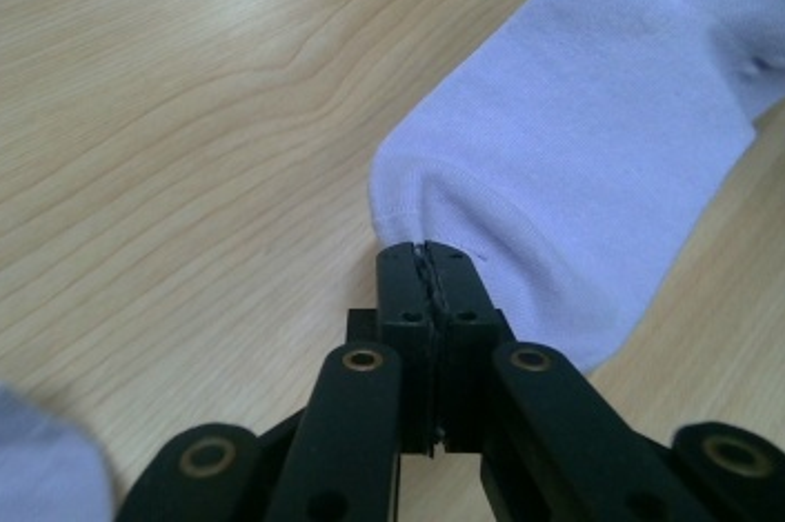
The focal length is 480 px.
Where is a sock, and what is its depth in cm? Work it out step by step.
Position in the image: (554, 165)
Edges: (492, 38), (710, 196)
Span in pixels = sqrt((710 - 492)^2 + (196 - 38)^2) = 269 px
Actual span: about 7.7 cm
Distance = focal length * actual span / span in pixels = 480 * 7.7 / 269 = 13.7 cm
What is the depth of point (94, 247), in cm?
15.3
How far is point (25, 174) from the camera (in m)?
0.16
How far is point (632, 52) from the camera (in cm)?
14.0
